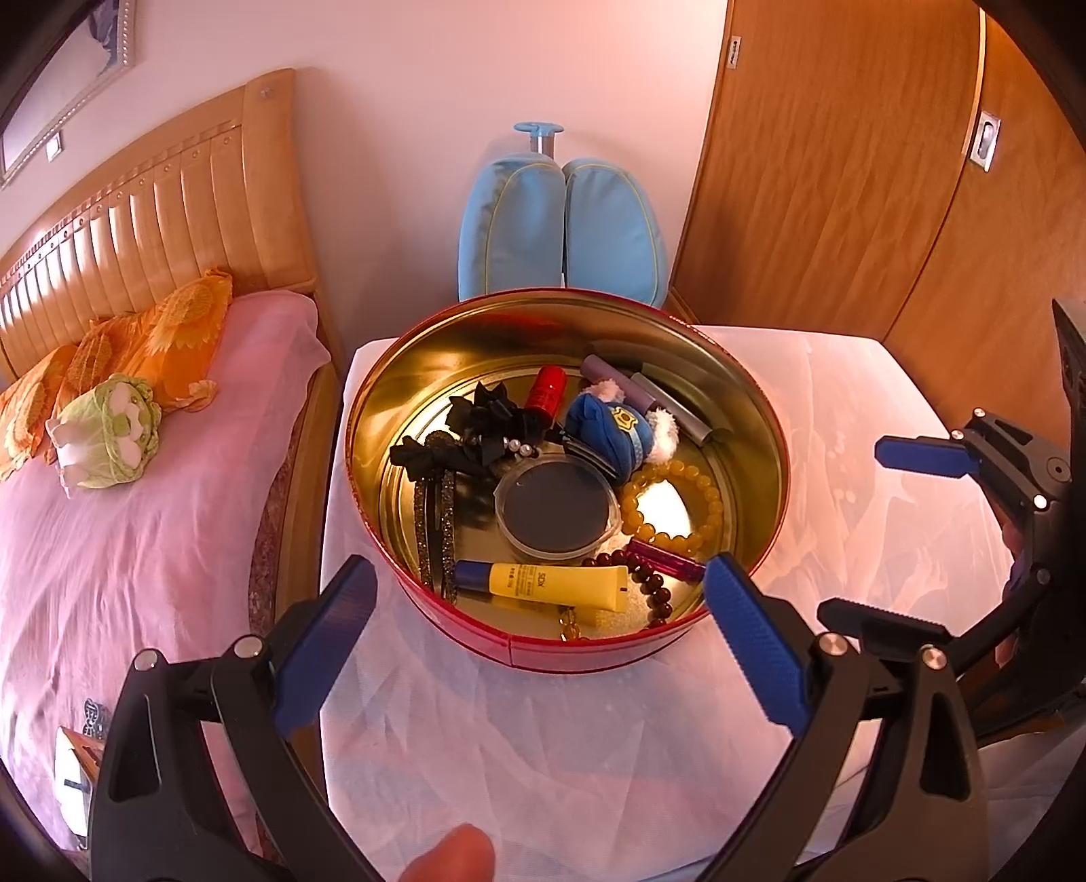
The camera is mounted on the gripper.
**What's the z-distance of the light blue bag near (x=613, y=232) from the camera? [m] No need to be exact.**
0.74 m

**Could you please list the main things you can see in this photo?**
I can see a round tin holding small accessories and tubes, a covered table, a bed with pillows, a light blue bag, wooden doors and black gripper parts with blue tips.

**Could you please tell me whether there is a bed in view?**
Yes, there is.

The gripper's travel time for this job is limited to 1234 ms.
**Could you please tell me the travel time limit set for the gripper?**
The gripper's travel time limit is 1234 ms.

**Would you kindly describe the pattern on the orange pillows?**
The orange pillows have a large floral pattern.

**If you measured straight from the round compact near (x=557, y=509) to the blue plush near (x=618, y=427) with a ruler, what would you get? [m] No need to be exact.**
0.07 m

